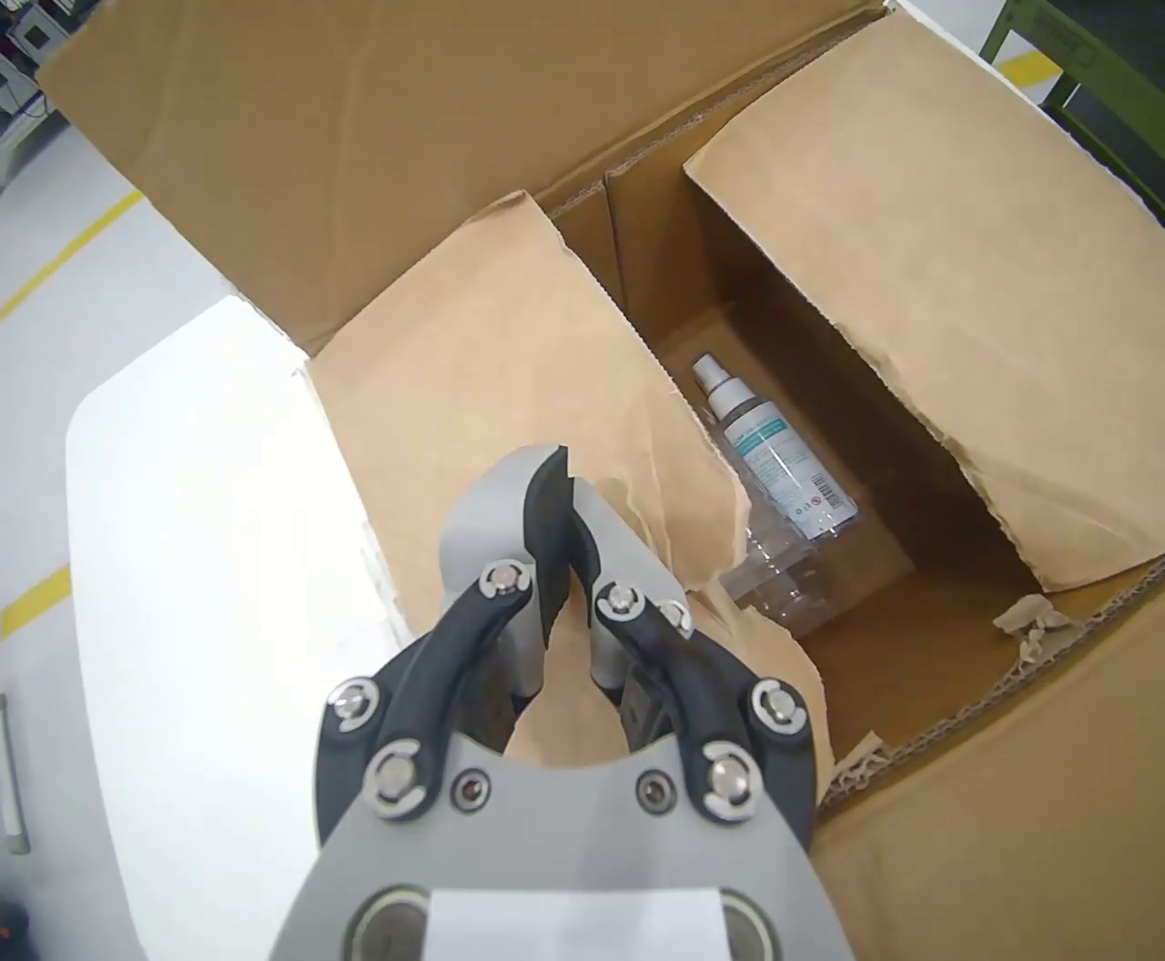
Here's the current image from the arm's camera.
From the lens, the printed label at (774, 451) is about 260mm away.
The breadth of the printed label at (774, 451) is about 35mm.
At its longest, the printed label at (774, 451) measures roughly 83mm.
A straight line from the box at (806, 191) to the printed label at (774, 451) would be 140mm long.
